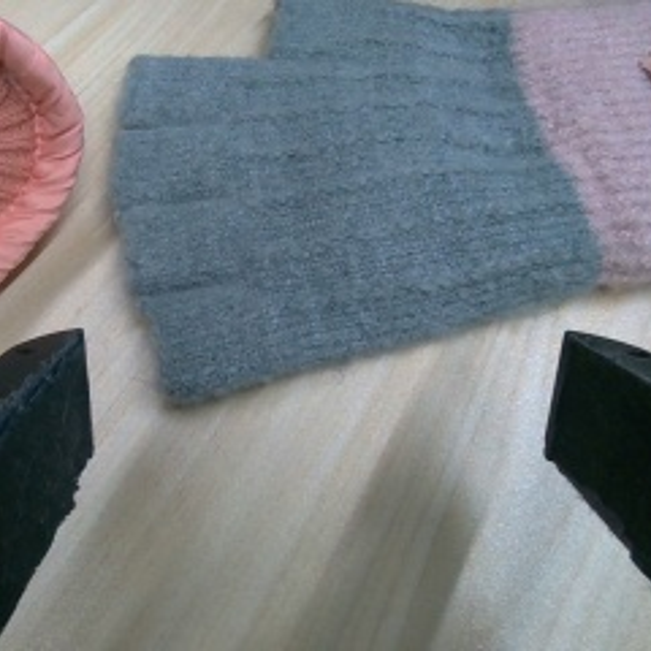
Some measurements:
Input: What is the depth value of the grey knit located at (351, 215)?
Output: Around 13.7 cm.
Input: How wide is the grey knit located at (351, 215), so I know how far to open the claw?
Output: Around 10.7 cm.
